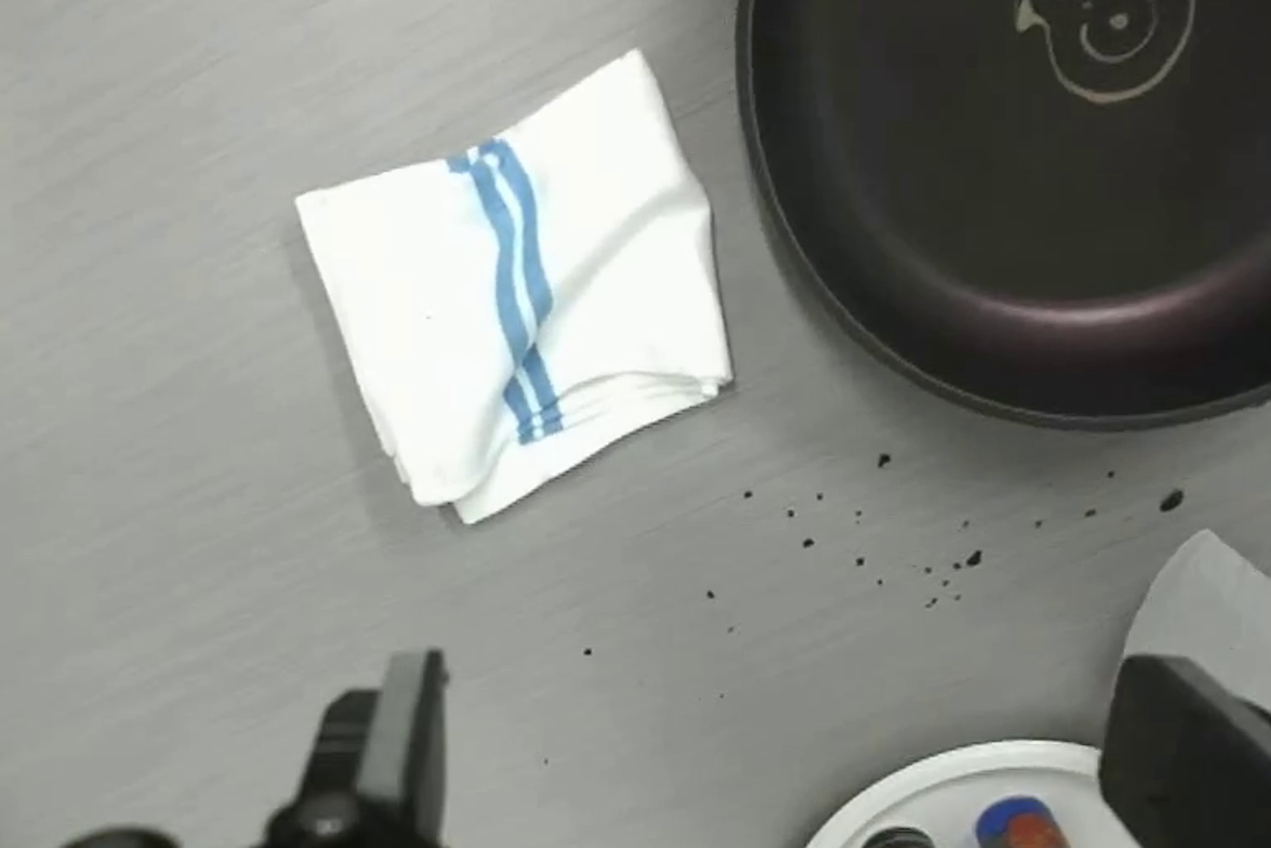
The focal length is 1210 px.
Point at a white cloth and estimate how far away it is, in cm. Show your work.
Location: (509, 257)
Edge pixels: (355, 373), (710, 218)
Span in the image = sqrt((710 - 355)^2 + (373 - 218)^2) = 387 px
Physical span: about 16.8 cm
Depth = focal length * physical span / span in the image = 1210 * 16.8 / 387 = 52.5 cm
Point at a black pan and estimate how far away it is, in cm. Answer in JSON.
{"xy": [1141, 174], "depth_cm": 49.5}
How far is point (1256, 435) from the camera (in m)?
0.55
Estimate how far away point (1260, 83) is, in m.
0.48
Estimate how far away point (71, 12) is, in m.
0.49
